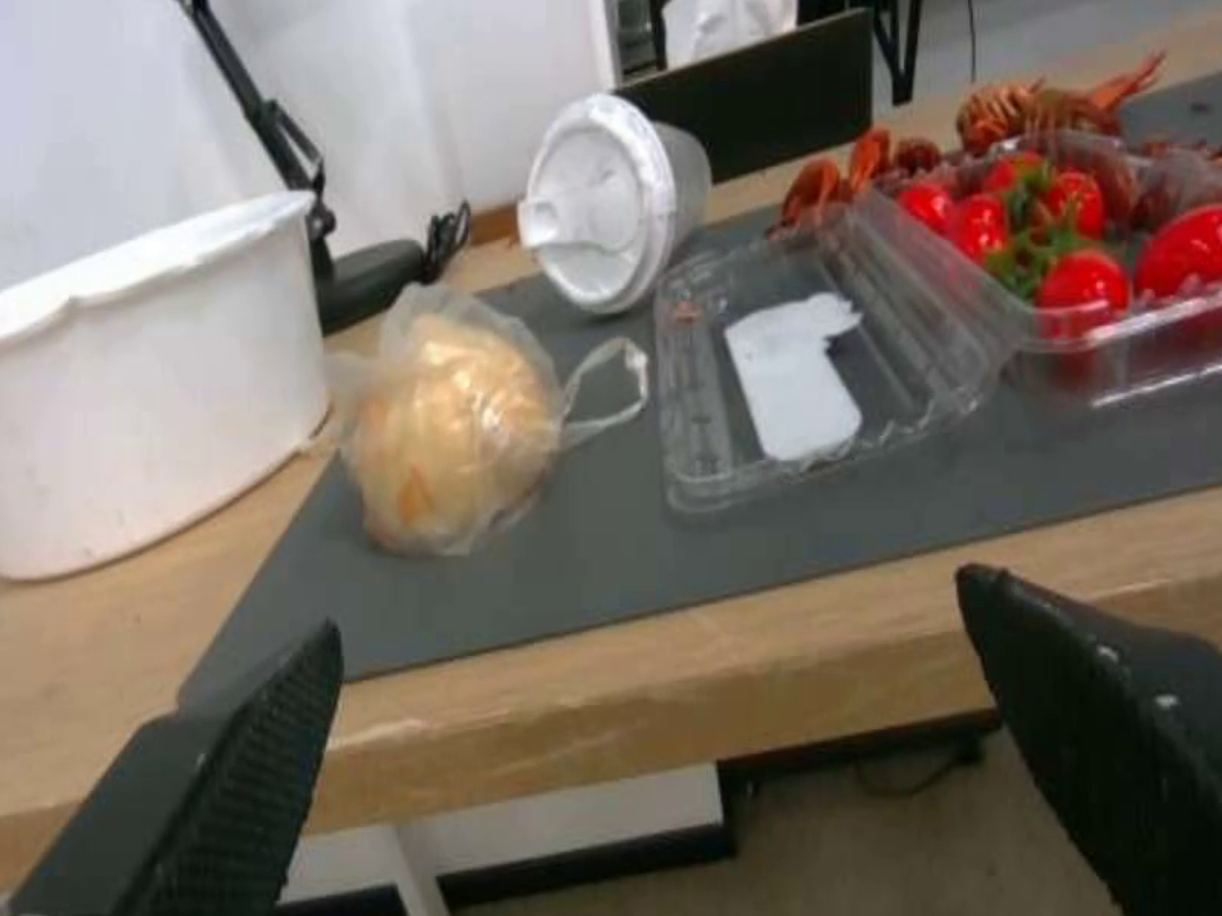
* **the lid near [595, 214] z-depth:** 41.2 centimeters.
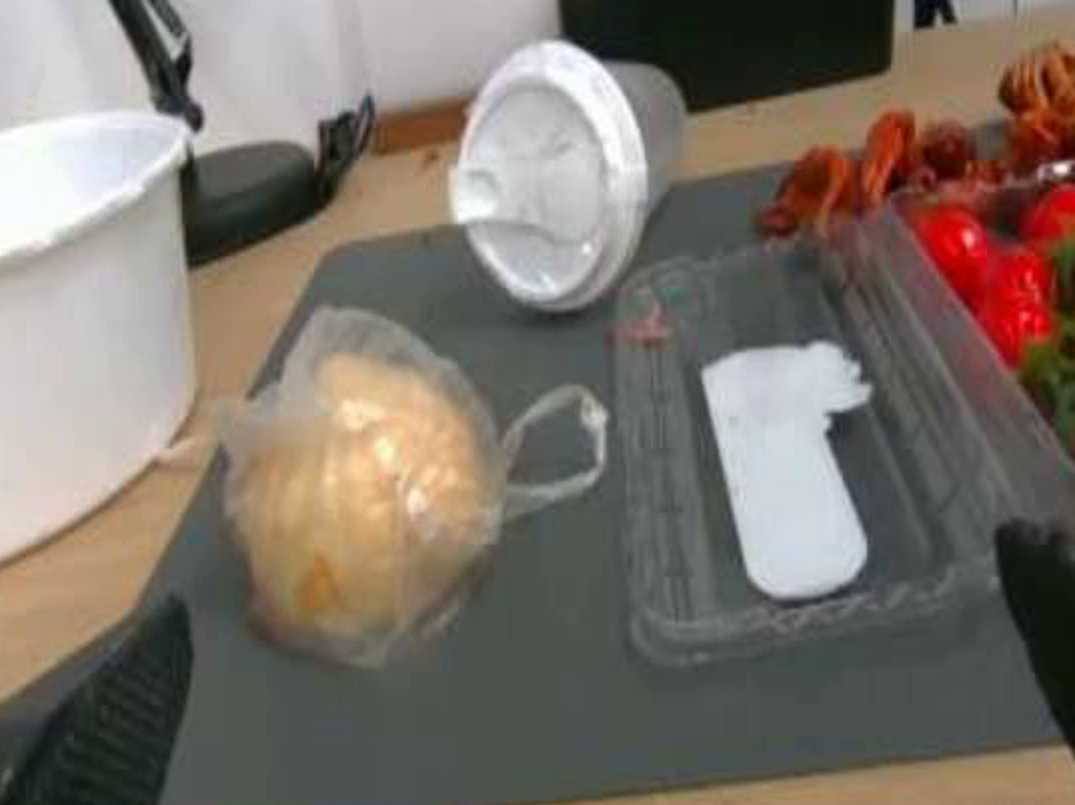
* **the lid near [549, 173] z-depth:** 42.8 centimeters.
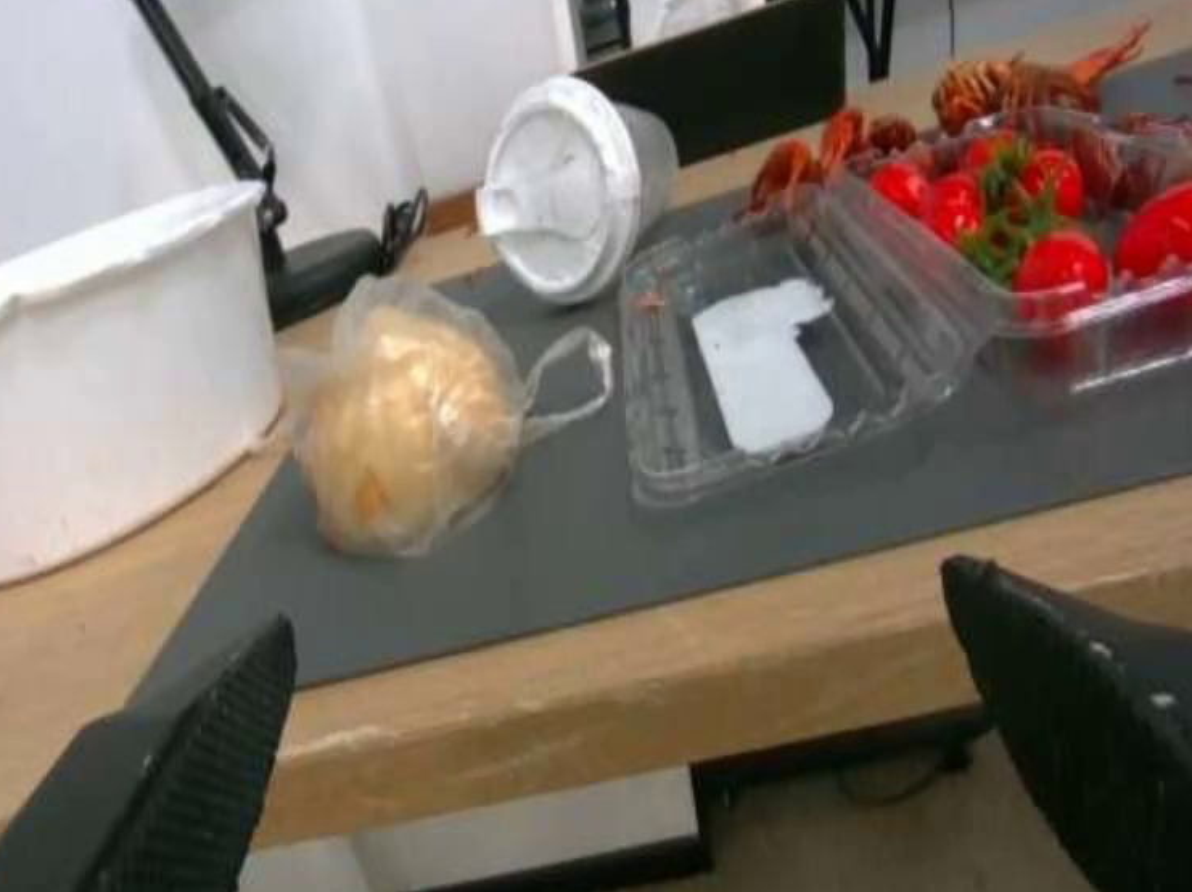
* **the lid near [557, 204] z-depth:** 41.7 centimeters.
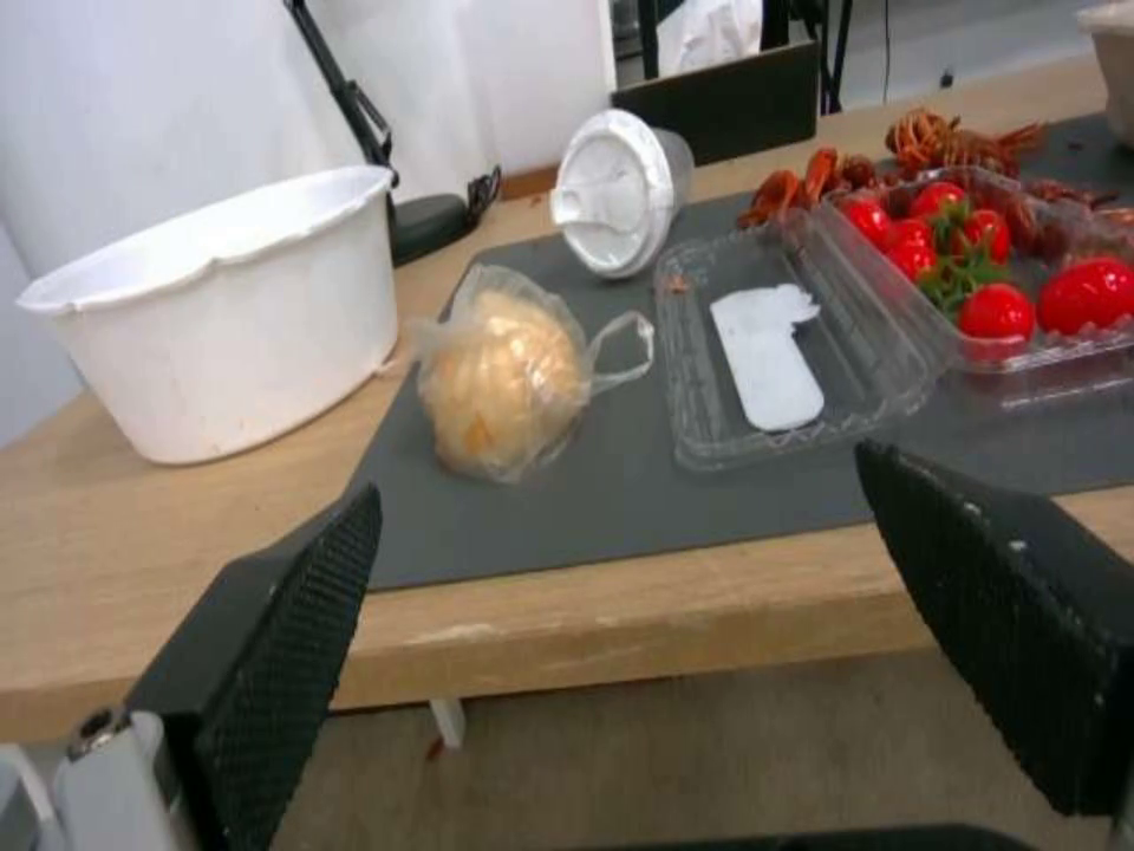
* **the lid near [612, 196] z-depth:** 41.1 centimeters.
